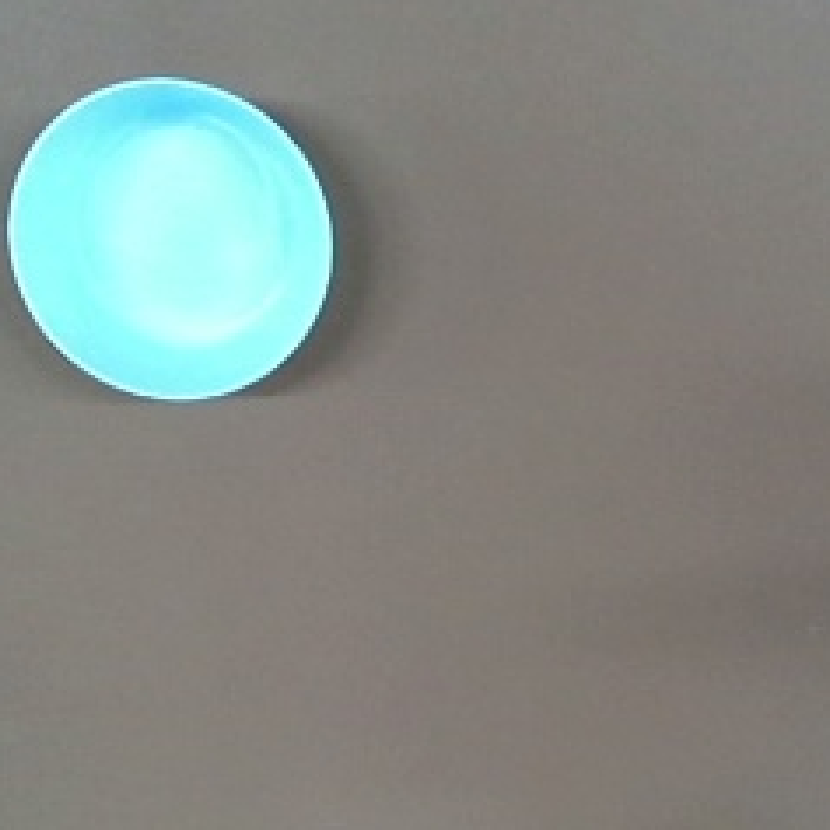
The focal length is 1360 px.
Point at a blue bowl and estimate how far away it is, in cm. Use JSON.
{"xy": [169, 236], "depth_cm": 54.8}
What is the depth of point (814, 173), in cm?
56.1
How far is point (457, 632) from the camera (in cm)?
61.4
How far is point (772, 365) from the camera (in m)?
0.586
